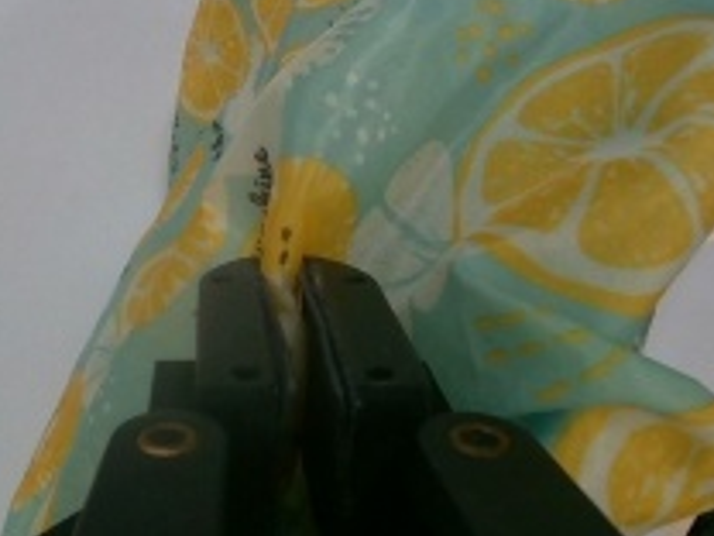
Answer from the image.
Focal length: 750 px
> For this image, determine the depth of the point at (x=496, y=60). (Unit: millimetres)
127 mm
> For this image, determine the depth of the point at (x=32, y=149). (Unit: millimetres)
316 mm
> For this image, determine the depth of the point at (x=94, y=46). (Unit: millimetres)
336 mm
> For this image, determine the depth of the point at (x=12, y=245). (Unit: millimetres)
304 mm
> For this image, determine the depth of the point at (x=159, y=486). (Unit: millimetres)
62 mm
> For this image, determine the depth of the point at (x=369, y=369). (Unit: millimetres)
82 mm
